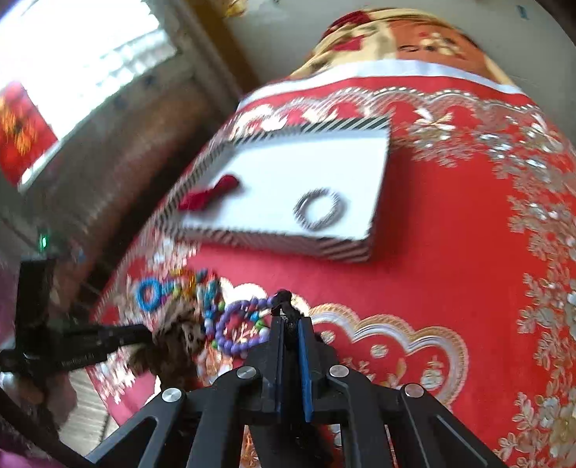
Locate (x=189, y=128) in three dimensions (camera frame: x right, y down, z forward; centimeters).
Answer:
(-31.0, -34.6, 67.6)

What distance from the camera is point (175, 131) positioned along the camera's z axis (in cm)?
63.3

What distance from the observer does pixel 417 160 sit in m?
0.272

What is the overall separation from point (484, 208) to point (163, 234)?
47.8 cm

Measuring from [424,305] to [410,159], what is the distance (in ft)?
0.651

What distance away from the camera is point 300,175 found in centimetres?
33.0

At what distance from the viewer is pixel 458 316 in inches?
5.73

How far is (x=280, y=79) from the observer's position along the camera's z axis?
535 mm

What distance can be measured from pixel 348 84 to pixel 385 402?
0.513 m

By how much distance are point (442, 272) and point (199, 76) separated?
0.866m

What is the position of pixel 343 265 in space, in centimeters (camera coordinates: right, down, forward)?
(5.1, 2.9, 21.8)

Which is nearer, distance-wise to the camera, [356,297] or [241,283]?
[356,297]

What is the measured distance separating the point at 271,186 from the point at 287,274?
0.500 feet

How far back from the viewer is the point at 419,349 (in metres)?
0.145

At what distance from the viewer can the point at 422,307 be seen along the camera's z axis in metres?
0.164

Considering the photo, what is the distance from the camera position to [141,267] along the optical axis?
36.2 cm

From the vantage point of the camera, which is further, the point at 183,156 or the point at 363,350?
the point at 183,156

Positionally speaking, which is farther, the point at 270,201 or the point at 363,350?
the point at 270,201

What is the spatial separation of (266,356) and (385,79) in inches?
19.81

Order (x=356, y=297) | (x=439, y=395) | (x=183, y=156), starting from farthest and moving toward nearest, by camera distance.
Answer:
(x=183, y=156) → (x=356, y=297) → (x=439, y=395)

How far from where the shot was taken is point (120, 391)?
8.36 inches

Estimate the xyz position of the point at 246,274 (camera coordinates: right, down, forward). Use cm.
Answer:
(-4.5, 4.4, 25.6)

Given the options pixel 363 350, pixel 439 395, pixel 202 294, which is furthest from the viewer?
pixel 202 294
